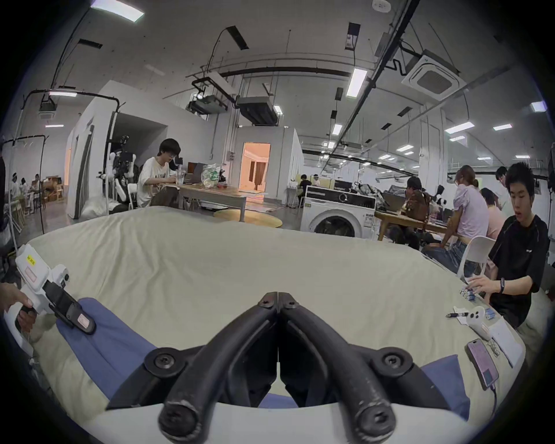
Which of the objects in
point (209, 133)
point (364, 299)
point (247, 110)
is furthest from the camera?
point (209, 133)

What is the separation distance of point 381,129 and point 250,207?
24.577ft

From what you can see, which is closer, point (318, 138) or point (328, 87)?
point (328, 87)

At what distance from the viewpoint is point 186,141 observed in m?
4.420

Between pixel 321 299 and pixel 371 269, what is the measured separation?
306mm

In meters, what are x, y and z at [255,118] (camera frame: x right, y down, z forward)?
(-0.792, -3.684, 5.045)

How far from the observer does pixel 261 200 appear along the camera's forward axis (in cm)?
641.0

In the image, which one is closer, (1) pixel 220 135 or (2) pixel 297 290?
(2) pixel 297 290

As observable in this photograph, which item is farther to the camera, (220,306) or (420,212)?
(420,212)

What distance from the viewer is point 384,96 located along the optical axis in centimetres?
426.5

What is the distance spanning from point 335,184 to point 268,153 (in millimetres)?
3268

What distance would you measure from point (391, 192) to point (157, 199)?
293.1 centimetres

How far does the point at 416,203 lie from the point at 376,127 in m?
7.893

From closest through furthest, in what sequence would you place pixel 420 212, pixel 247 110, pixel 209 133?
pixel 420 212, pixel 247 110, pixel 209 133

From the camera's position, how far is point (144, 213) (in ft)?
2.729

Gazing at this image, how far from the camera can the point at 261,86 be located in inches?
208.45

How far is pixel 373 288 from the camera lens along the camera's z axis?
1.351 feet

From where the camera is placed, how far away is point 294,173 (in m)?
6.870

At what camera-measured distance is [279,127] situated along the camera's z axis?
222.49 inches

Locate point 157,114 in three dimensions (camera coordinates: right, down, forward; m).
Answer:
(-3.296, -2.967, 3.087)

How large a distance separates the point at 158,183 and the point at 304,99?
7.441m

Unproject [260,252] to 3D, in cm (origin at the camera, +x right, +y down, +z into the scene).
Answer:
(-6.5, 11.3, 59.8)

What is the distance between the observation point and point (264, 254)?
0.591 meters
